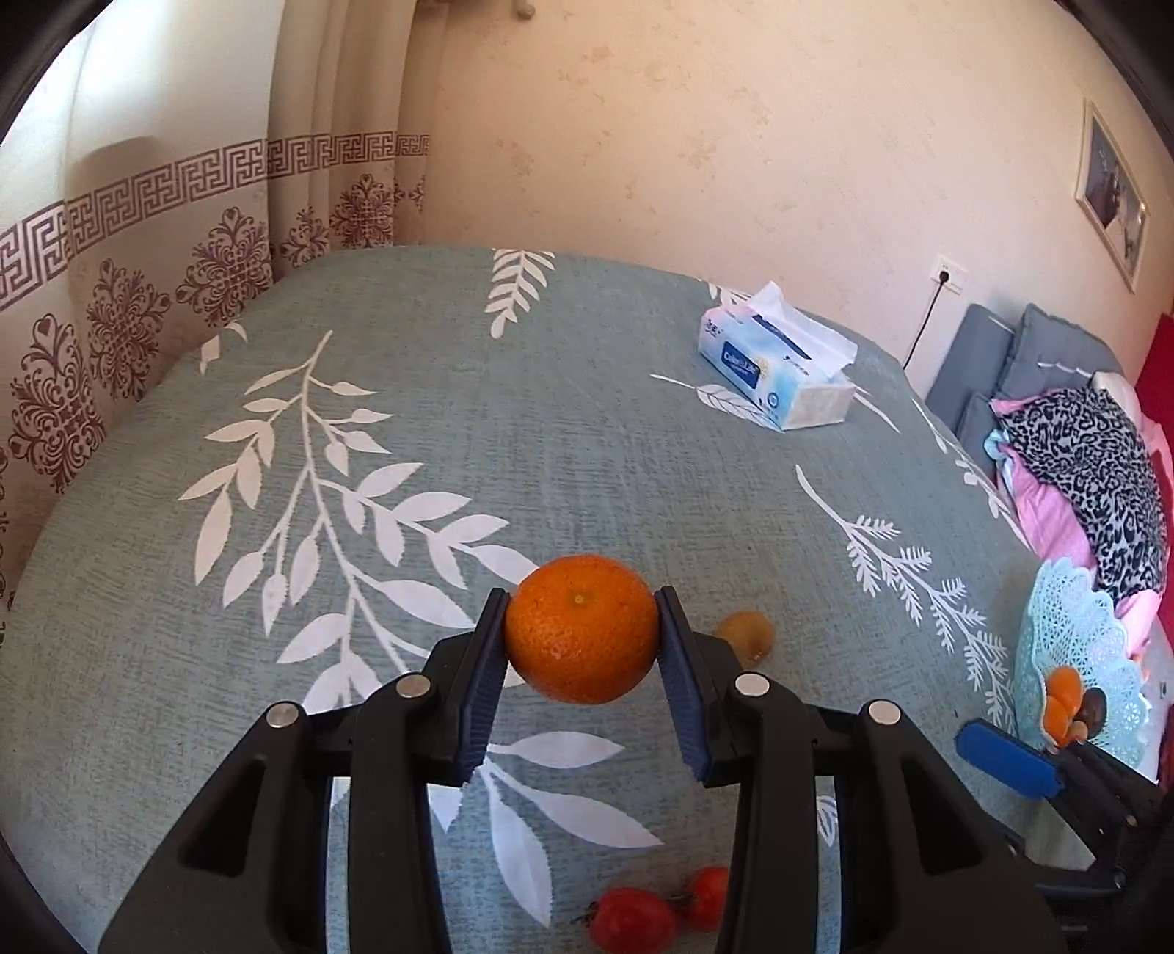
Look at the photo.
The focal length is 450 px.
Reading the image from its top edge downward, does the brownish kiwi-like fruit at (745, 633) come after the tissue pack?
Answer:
yes
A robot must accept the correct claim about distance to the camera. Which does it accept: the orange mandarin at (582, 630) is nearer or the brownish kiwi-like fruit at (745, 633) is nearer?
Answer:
the orange mandarin is nearer
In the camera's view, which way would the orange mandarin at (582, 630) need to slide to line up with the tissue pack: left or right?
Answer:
right
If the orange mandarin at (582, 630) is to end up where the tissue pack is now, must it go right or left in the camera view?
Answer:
right
